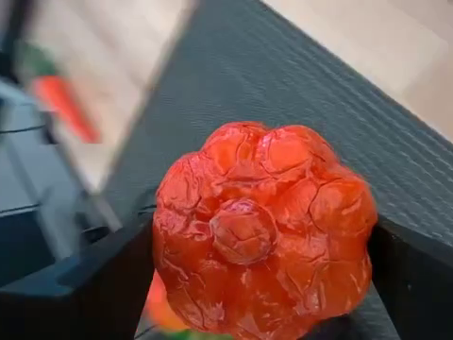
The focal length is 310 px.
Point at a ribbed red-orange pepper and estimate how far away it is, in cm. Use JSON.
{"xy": [266, 212], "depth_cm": 8.9}
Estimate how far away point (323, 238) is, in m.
0.09
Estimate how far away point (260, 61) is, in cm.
30.1
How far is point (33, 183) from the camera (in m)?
2.52
